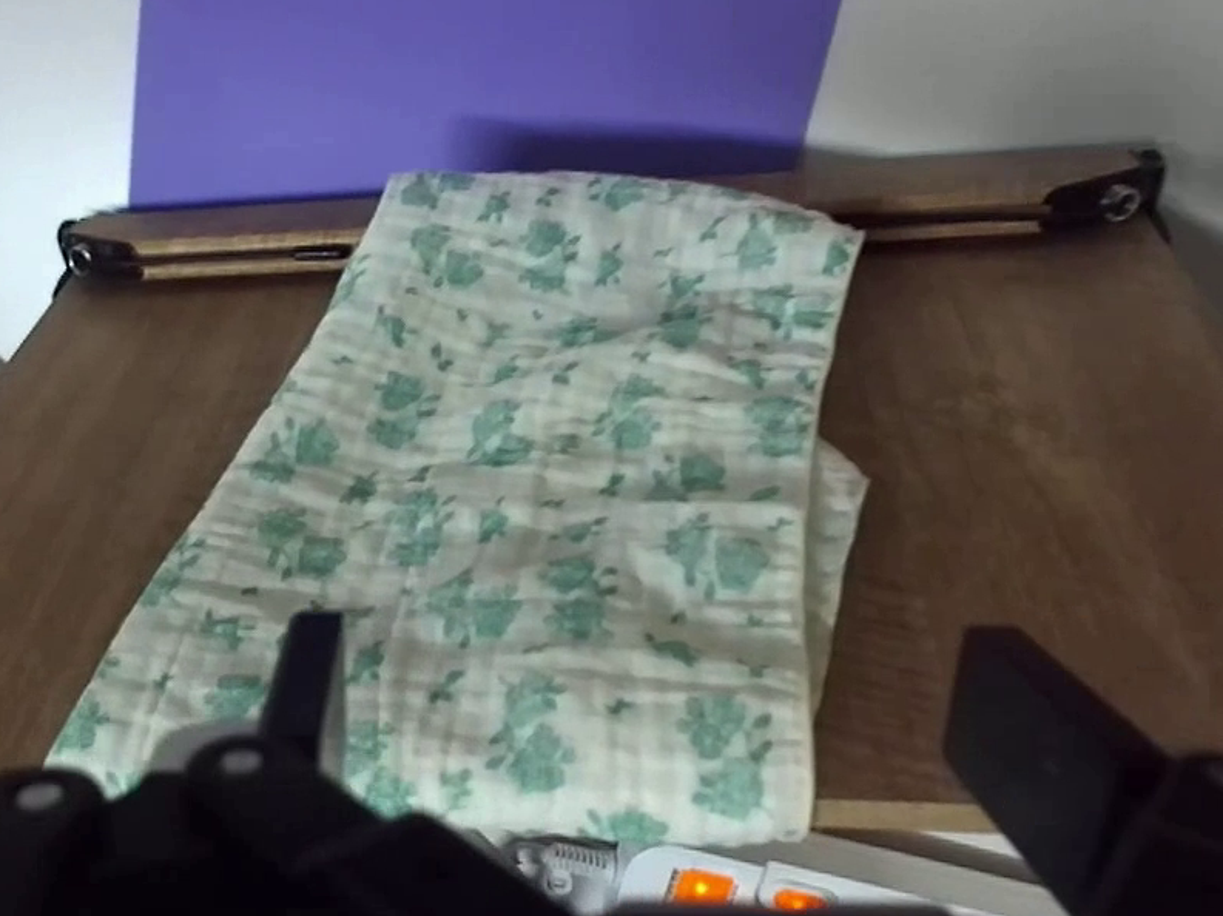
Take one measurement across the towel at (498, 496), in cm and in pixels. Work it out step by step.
Actual size ≈ 16.2 cm
Edge pixels: (227, 469), (851, 533)
Size in the image = √((851 − 227)² + (533 − 469)²) = 627 px
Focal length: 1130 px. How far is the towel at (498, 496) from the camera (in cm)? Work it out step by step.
Distance = focal length × actual size ÷ size in the image = 1130 × 16.2 ÷ 627 = 29.2 cm
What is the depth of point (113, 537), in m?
0.324
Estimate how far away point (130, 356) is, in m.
0.400
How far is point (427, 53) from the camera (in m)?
0.433
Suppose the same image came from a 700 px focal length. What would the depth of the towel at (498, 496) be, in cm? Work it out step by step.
Distance = focal length × actual size ÷ size in the image = 700 × 16.2 ÷ 627 = 18.1 cm
